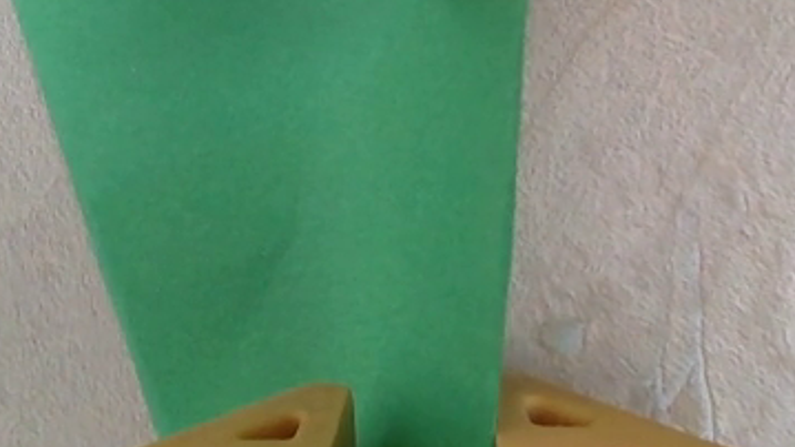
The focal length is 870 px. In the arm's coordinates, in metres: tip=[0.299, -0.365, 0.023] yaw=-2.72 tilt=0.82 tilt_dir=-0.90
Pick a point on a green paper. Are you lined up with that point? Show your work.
Green paper: at (284, 116)
Where the gripper would land if it went straight down: (408, 413)
Gap right in the picture: about -0.016 m
Gap up in the picture: about 0.035 m
Picture right, in the arm's axes = (cos(yaw), sin(yaw)) = (cos(-2.72), sin(-2.72)) = (-0.912, -0.409)
Picture up, in the arm's axes = (-sin(yaw), cos(yaw)) = (0.409, -0.912)
Move = gap right * picture right + gap up * picture up = -0.016 * (-0.912, -0.409) + 0.035 * (0.409, -0.912) = (0.029, -0.025) m
New position = tip + move = (0.299, -0.365) + (0.029, -0.025) = (0.328, -0.390) m
Distance to move = sqrt(0.029^2 + (-0.025)^2) = 0.038 m
Lined up (within 0.02 m)? 0.038 >= 0.02, so no
